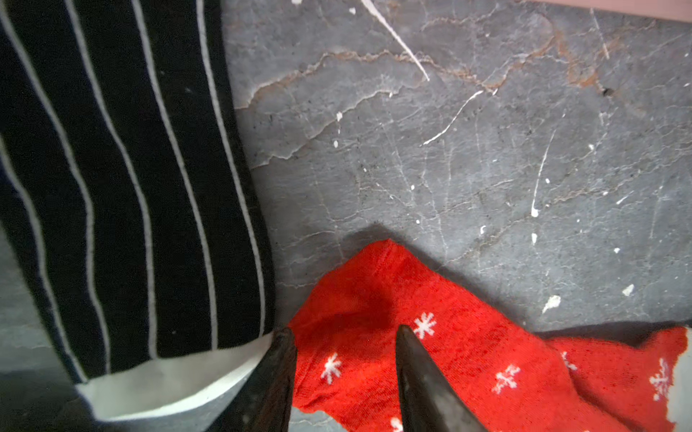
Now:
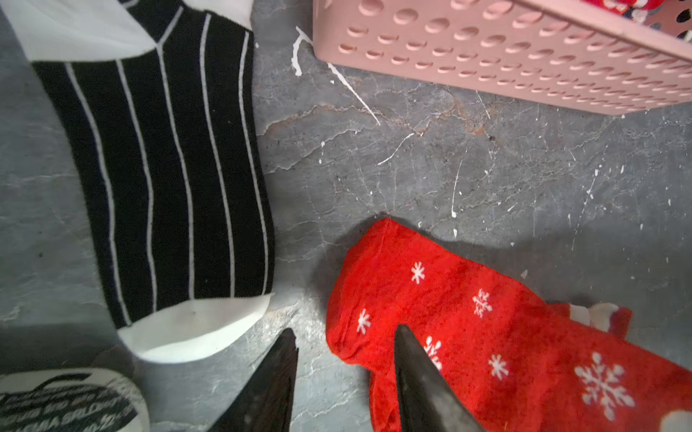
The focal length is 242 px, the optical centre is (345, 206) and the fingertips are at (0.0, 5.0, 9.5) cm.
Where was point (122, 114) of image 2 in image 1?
[19, 83]
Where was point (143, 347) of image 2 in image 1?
[103, 414]
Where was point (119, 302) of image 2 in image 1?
[67, 354]
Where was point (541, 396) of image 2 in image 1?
out of view
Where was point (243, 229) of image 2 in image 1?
[225, 252]
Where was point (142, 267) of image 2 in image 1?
[88, 312]
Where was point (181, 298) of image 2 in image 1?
[141, 357]
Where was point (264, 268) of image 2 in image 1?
[260, 303]
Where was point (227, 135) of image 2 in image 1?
[187, 112]
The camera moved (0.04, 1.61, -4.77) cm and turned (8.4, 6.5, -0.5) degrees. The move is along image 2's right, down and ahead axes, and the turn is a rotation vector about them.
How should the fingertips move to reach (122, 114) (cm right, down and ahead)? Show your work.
In image 1: (19, 83)
Lens distortion: small
Corrected for the turn = (19, 83) rotated by (-8.4, -6.5, 0.5) degrees = (-43, 104)
Disparity in x = -43 − 122 = -165 px
Pixels from centre = -43 − 345 = -388 px
Depth = (focal length × move right − pixels from centre × move ahead) ÷ disparity = (242 × 0.04 − (-388) × (-4.77)) ÷ (-165) = (9.68 − 1850.76) ÷ (-165) = -1841.08 ÷ (-165) = 11.2 cm
Right of the camera ≈ -10.3 cm
Down from the camera ≈ -4.0 cm
Offset = (right, down, depth) − fingertips = (-10.3, -4.0, 11.2) − (0.0, 5.0, 9.5) = (-10.3, -9.0, 1.7) cm
Between the fingers? no
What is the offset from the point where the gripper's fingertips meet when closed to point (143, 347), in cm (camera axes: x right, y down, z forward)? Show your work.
In image 1: (103, 414)
Lens distortion: small
Corrected for the turn = (103, 414) rotated by (-8.4, -6.5, 0.5) degrees = (-15, 524)
Disparity in y = 524 − 347 = 177 px
Pixels from centre = 524 − 206 = 318 px
Depth = (focal length × move down − pixels from centre × move ahead) ÷ disparity = (242 × 1.61 − 318 × (-4.77)) ÷ 177 = (389.62 − (-1516.86)) ÷ 177 = 1906.48 ÷ 177 = 10.8 cm
Right of the camera ≈ -9.0 cm
Down from the camera ≈ 5.9 cm
Offset = (right, down, depth) − fingertips = (-9.0, 5.9, 10.8) − (0.0, 5.0, 9.5) = (-9.0, 0.9, 1.3) cm
Between the fingers? no
